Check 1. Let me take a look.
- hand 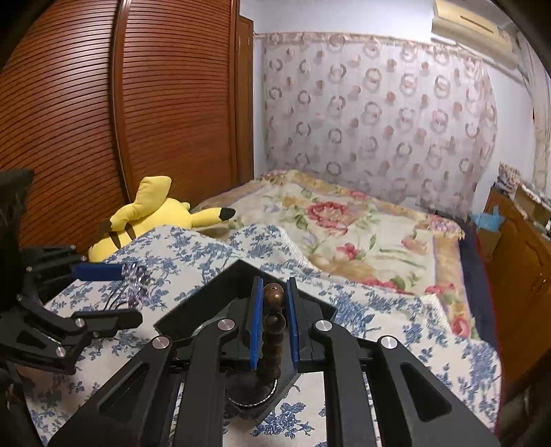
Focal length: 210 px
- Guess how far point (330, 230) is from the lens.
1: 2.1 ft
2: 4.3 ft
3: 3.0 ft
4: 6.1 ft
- 3
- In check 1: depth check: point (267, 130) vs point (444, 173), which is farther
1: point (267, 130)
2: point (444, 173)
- 1
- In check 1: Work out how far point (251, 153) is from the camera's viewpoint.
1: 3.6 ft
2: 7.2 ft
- 2
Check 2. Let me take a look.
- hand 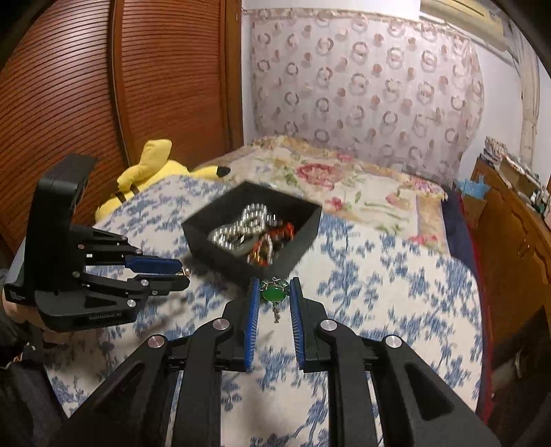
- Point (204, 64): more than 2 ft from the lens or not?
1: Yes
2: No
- 1
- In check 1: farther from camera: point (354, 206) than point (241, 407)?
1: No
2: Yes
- 2
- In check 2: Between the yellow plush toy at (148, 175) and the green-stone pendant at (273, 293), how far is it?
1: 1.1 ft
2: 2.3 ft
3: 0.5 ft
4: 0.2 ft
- 2
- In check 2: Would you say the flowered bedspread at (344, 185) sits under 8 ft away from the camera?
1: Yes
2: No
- 1
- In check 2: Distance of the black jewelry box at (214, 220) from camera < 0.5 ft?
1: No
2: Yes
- 1
